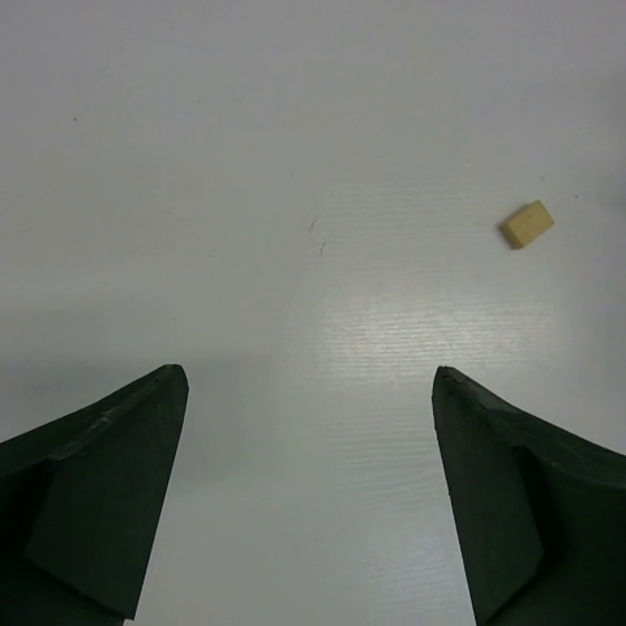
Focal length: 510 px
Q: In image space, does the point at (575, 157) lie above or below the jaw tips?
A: above
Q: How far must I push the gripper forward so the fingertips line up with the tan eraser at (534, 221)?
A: 206 millimeters
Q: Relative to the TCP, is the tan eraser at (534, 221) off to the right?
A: yes
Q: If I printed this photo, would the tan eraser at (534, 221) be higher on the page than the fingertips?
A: yes
